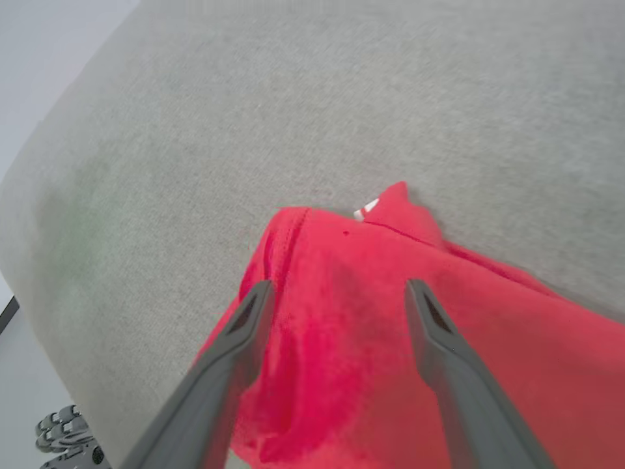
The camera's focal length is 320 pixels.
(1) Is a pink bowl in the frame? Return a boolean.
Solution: False
